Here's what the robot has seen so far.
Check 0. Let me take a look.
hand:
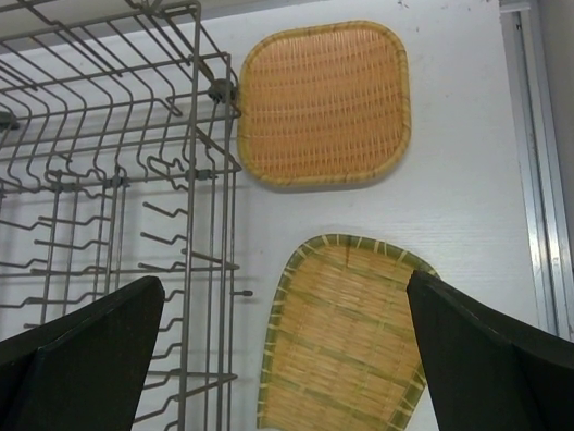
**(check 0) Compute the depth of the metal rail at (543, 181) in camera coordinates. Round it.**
18 inches

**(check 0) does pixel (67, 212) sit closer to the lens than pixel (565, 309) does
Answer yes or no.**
No

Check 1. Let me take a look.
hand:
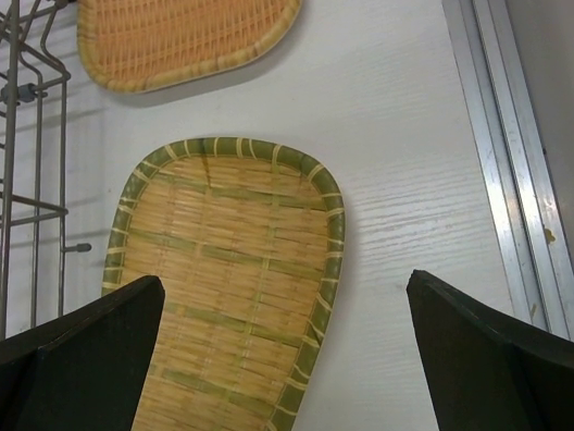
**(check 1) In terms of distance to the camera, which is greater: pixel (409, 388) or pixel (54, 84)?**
Pixel (54, 84)

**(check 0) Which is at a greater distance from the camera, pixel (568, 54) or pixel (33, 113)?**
Pixel (33, 113)

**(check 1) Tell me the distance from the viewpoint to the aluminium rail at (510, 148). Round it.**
11 inches

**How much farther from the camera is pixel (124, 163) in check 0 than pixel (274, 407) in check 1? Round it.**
12 inches

